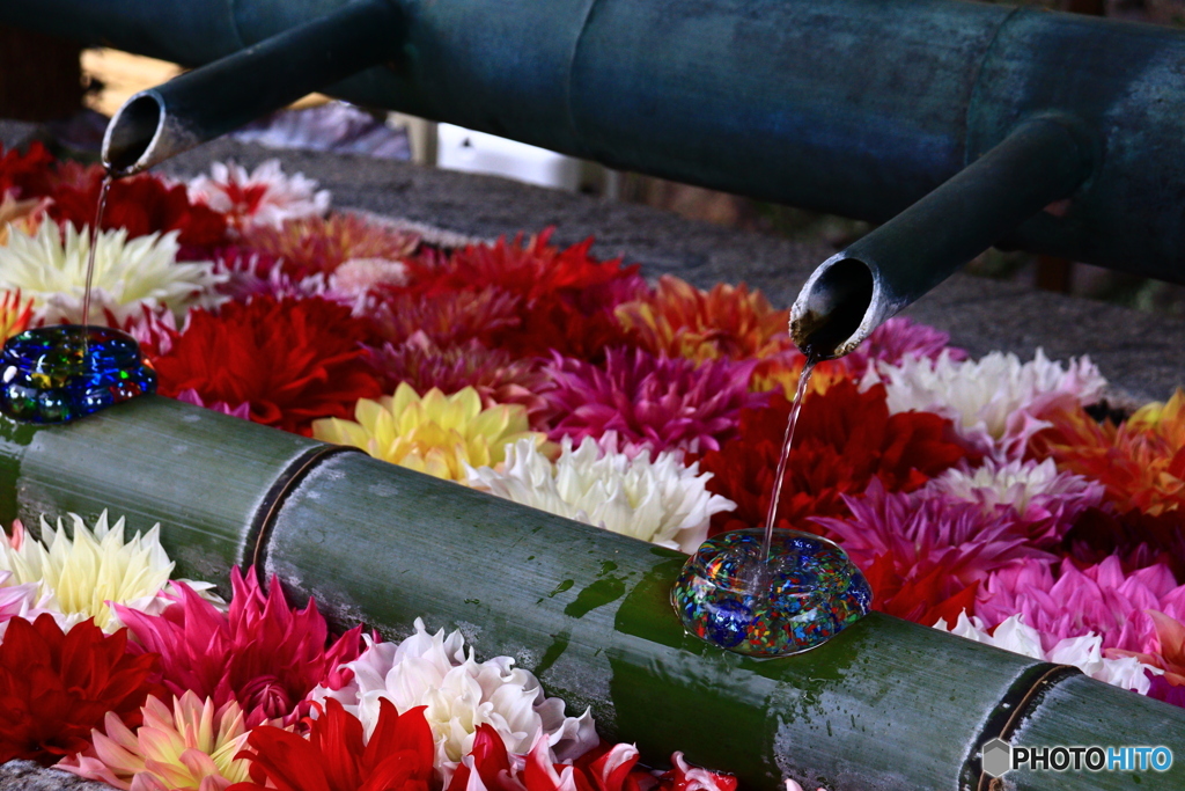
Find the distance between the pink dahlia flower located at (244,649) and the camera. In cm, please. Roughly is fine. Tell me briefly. Maybe 81 centimeters.
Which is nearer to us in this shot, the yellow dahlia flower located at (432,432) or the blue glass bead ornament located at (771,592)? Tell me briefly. The blue glass bead ornament is closer to the camera.
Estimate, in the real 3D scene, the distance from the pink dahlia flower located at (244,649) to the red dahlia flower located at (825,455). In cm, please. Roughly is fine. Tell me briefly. Just about 32 centimeters.
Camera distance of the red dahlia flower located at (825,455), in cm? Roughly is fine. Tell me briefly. The camera is 95 centimeters from the red dahlia flower located at (825,455).
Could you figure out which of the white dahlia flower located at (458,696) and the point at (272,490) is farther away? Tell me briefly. The point at (272,490) is the more distant one.
